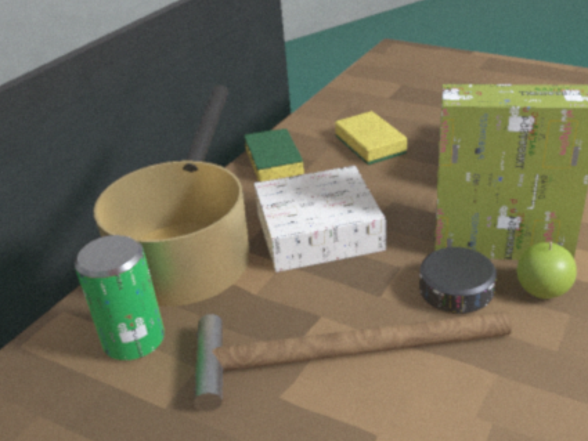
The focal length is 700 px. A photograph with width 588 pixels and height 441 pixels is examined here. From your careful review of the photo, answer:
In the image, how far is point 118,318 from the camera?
70.6 cm

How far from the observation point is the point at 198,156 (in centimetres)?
90.1

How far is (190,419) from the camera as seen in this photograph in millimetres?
674

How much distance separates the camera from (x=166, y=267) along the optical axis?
0.776 metres

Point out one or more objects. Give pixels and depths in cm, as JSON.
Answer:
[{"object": "can", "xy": [457, 279], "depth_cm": 75.3}, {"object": "box", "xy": [513, 166], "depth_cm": 75.4}, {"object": "sponge", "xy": [371, 137], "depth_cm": 104.7}]

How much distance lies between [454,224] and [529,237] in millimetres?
89

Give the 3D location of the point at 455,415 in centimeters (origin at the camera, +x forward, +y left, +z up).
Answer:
(64.8, -15.3, -18.5)

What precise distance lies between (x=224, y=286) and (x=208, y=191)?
145mm

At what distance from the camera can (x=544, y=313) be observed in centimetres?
74.8

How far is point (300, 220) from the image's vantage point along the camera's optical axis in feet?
2.770

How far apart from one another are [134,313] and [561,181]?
1.567 feet

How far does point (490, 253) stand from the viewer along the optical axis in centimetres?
82.7

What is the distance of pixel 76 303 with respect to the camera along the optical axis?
830 mm

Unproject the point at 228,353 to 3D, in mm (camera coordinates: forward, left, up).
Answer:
(707, 65, -134)

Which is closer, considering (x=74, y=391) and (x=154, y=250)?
(x=74, y=391)

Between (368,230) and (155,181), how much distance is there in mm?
279
